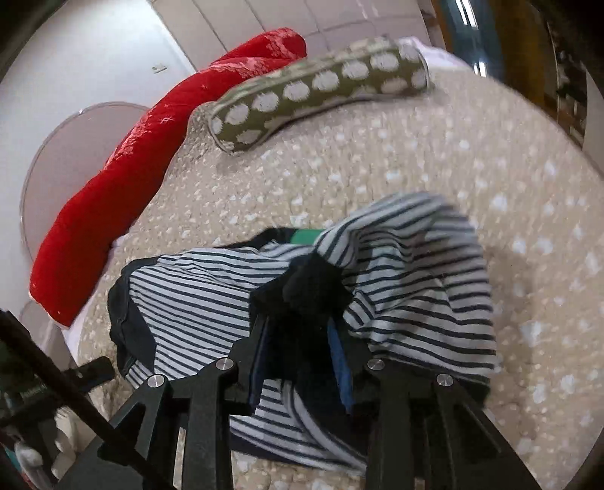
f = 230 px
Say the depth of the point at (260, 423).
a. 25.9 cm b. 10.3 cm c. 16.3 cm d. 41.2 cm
b. 10.3 cm
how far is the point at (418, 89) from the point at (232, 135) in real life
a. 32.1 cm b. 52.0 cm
a. 32.1 cm
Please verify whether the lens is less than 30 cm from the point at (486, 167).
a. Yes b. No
a. Yes
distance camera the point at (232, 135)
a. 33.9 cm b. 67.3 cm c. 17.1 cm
a. 33.9 cm
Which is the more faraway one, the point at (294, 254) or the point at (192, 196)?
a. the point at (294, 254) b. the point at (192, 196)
b. the point at (192, 196)
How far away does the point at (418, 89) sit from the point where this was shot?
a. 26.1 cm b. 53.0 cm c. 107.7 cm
a. 26.1 cm
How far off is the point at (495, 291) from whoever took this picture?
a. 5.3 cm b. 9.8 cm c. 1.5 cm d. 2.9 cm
b. 9.8 cm
